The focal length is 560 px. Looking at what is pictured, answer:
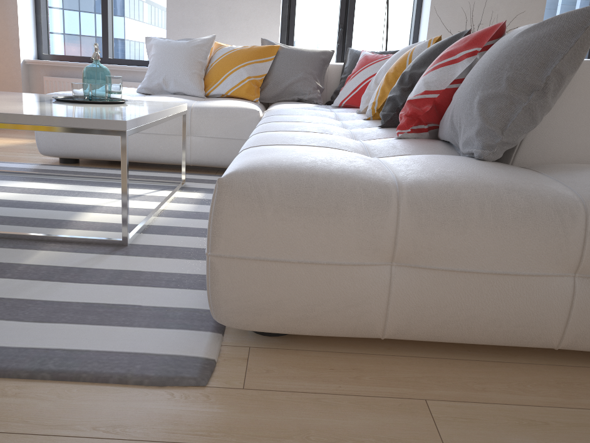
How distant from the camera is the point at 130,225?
7.16 feet

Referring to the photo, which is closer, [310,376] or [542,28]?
[310,376]

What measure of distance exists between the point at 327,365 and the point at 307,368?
5 cm

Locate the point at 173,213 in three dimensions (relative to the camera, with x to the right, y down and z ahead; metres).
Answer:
(-0.52, -0.03, 2.39)

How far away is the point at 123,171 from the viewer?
6.13ft

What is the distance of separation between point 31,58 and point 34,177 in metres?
2.78

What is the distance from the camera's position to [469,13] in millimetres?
4854

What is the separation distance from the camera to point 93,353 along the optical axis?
1210 millimetres

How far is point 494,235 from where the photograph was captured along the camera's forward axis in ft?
3.97

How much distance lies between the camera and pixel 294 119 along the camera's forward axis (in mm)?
2509

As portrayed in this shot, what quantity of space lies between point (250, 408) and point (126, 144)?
1.09m

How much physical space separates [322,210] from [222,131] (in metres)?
2.20

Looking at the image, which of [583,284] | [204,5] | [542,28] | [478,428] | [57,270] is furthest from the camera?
[204,5]

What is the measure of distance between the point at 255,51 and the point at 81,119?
2234mm

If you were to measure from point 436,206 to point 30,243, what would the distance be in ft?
4.59

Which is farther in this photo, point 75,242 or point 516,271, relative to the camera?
point 75,242

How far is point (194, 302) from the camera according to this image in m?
1.51

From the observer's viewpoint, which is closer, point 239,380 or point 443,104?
point 239,380

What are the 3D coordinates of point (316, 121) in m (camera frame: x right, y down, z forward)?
(0.10, -0.45, 2.52)

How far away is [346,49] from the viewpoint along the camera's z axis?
5.25 meters

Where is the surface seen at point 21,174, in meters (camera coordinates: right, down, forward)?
(-1.46, -0.25, 2.95)

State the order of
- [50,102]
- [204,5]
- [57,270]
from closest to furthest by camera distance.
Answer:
[57,270] < [50,102] < [204,5]

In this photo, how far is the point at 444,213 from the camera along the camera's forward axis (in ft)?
3.96
